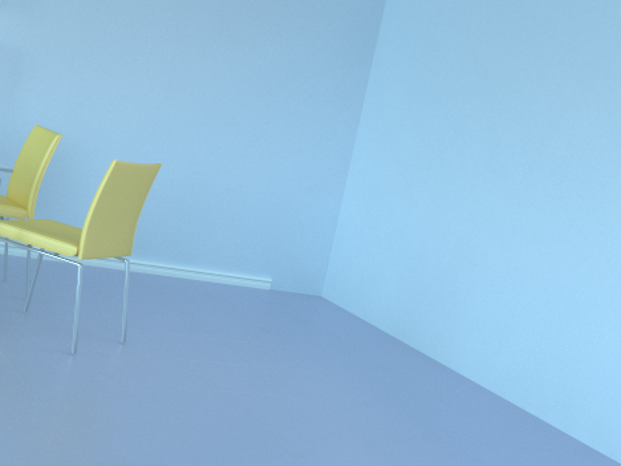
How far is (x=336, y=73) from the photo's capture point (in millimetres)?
6466

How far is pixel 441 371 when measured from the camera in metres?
5.30

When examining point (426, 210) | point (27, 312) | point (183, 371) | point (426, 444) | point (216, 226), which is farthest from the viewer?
point (216, 226)

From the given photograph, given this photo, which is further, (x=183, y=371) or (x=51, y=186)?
(x=51, y=186)

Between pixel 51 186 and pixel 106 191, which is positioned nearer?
pixel 106 191

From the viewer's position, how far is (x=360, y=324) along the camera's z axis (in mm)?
6043

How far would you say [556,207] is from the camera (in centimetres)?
487

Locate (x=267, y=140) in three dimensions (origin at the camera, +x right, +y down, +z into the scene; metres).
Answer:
(-0.23, -0.50, 6.35)

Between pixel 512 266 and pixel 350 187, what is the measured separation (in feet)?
5.43

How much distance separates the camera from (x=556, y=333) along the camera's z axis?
4757 mm

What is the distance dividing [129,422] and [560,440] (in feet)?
5.87

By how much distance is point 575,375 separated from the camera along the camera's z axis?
15.2 ft

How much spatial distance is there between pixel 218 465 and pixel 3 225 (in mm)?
1426

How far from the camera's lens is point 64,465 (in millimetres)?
3018

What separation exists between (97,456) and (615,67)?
104 inches

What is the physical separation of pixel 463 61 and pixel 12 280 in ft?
7.74

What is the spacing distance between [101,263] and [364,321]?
4.56 ft

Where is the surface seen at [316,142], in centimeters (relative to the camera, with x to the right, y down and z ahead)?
(3, -50, 649)

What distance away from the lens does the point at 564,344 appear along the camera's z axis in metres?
4.71

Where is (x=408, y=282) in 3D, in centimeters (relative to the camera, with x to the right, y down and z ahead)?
(48, 24, 586)

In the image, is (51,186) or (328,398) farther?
(51,186)

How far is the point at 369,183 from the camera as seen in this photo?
6.38 m

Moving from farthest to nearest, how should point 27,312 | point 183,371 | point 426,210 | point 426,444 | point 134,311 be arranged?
point 426,210
point 134,311
point 27,312
point 183,371
point 426,444
